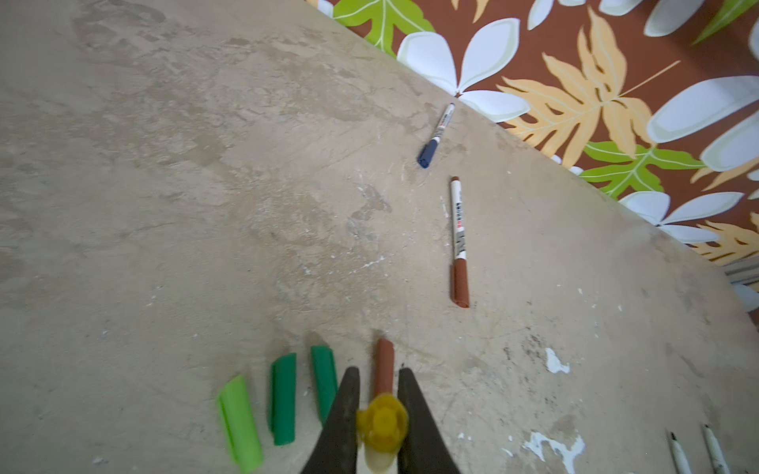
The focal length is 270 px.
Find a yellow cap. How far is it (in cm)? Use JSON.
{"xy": [383, 420], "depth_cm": 6.8}
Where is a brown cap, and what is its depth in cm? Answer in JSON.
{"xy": [459, 282], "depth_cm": 23.7}
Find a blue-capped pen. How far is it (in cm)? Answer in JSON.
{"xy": [425, 157], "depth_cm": 29.7}
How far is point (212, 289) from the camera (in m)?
0.17
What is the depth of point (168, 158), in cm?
19.1
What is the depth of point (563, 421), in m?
0.23
